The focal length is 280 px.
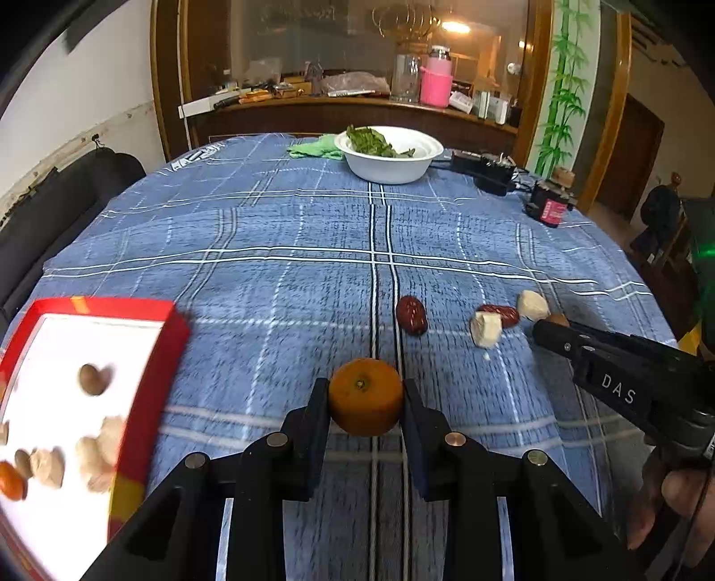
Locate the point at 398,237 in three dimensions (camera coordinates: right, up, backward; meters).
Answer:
(0.036, 0.075, -0.248)

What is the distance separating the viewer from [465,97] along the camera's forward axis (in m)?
0.55

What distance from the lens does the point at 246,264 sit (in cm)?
21.3

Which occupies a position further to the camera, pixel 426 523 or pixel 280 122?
pixel 280 122

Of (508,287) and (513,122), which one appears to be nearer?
(508,287)

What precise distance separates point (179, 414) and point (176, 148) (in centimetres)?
140.8

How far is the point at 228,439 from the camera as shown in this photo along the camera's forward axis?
123 mm

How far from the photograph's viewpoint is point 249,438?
4.91 inches

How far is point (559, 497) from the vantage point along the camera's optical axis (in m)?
0.05

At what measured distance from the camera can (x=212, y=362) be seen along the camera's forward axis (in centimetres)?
15.2

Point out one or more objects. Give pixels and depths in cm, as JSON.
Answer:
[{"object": "red tray", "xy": [152, 358], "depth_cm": 12.2}]

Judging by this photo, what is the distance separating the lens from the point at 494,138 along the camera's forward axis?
538mm

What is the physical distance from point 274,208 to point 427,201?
0.18 m

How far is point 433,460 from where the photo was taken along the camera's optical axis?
0.233 feet

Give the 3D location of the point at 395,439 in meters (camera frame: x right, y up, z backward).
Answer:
(0.019, -0.062, -0.130)

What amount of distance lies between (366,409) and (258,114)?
0.92m

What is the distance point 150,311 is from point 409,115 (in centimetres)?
70.4

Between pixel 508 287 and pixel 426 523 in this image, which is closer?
pixel 426 523
